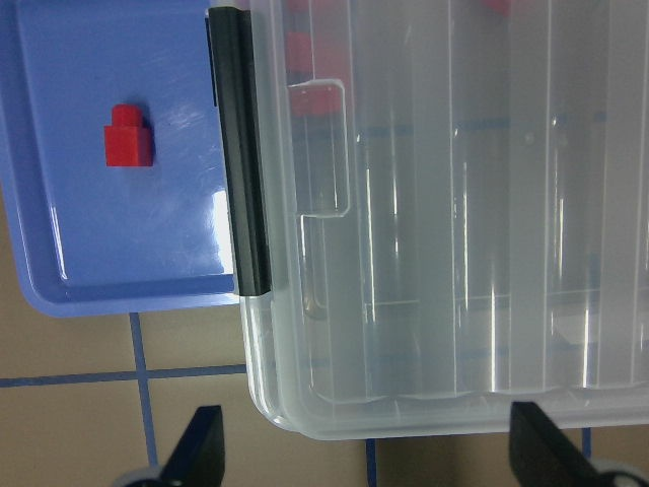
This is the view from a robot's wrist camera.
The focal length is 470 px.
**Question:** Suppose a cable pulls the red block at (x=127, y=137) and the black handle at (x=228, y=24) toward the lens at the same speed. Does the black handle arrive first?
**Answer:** yes

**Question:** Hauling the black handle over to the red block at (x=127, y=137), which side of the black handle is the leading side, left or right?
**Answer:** left

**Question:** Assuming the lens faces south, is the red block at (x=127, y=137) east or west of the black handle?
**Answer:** east

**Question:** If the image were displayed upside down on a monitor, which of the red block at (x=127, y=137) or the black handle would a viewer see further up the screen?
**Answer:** the red block

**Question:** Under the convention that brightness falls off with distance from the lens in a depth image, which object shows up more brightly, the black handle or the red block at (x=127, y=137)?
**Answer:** the black handle

